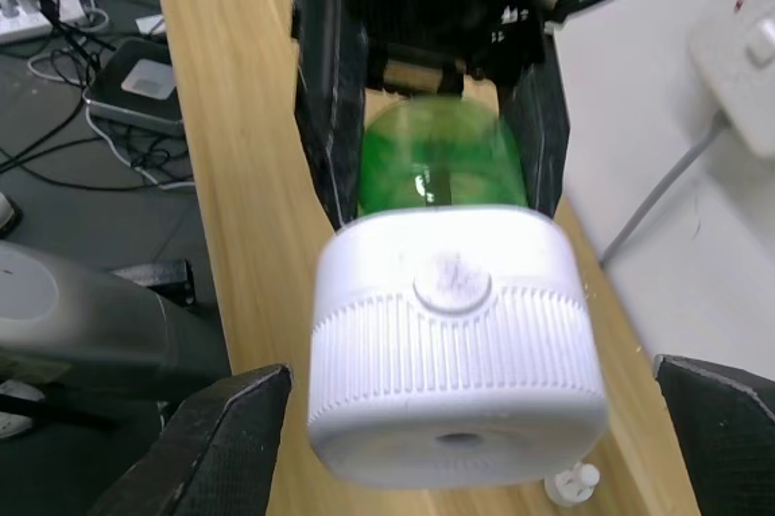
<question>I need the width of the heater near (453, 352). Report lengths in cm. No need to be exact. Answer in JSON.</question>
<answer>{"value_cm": 5}</answer>
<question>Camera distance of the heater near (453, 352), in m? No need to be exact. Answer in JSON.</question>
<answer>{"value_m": 0.08}</answer>
